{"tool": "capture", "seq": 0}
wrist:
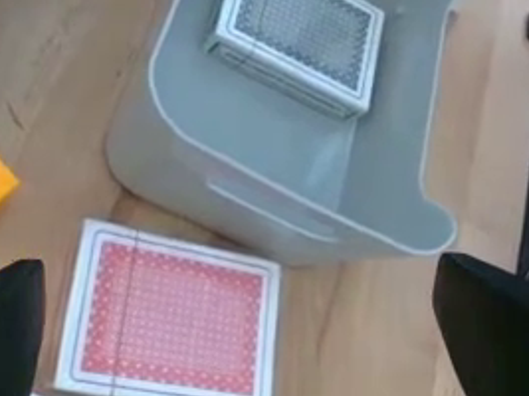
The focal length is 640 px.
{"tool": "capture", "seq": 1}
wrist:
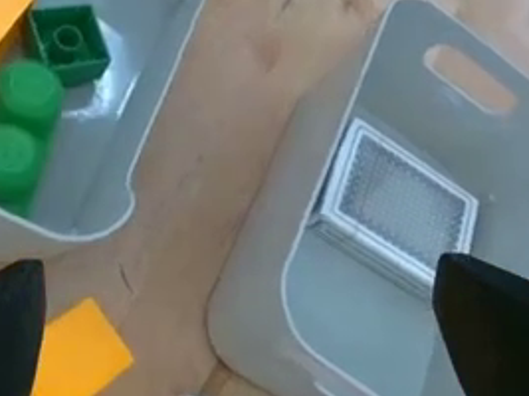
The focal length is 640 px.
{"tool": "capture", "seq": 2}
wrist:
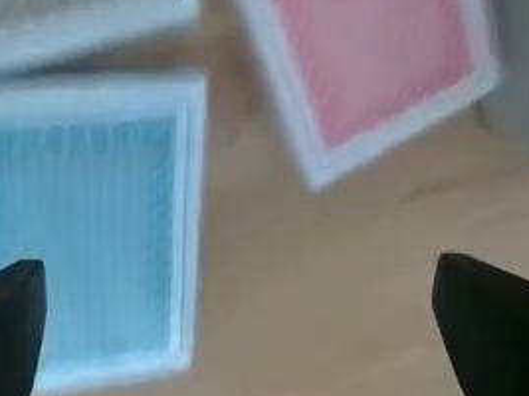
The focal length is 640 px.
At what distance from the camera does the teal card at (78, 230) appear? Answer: about 159 mm
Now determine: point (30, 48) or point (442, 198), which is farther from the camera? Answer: point (442, 198)
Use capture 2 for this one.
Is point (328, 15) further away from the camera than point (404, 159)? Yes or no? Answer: no
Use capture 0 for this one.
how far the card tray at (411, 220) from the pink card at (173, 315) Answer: about 108 mm
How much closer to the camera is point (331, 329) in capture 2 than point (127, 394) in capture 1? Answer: 35 mm
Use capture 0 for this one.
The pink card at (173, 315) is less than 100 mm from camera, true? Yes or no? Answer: no
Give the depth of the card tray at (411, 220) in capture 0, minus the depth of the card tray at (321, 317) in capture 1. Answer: -46 mm
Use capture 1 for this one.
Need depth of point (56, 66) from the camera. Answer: about 271 mm
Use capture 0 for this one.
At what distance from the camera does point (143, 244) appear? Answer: about 260 mm
